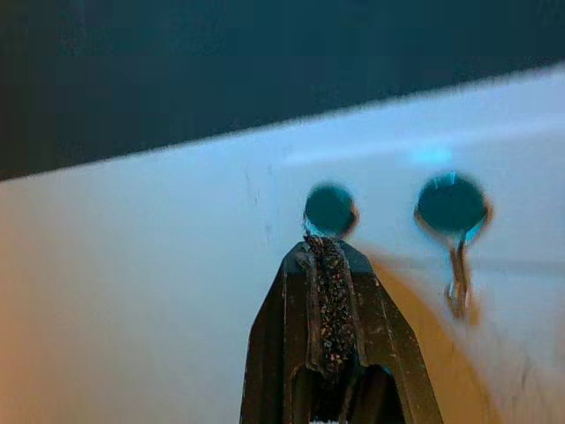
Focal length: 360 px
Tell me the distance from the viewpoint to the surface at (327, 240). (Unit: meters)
0.100 m
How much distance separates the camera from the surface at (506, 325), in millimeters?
99 mm
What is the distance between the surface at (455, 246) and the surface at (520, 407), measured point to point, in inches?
1.9 in
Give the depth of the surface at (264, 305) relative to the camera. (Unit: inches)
3.3 in
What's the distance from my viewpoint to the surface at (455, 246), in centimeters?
10.3 cm
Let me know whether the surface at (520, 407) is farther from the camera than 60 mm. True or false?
true
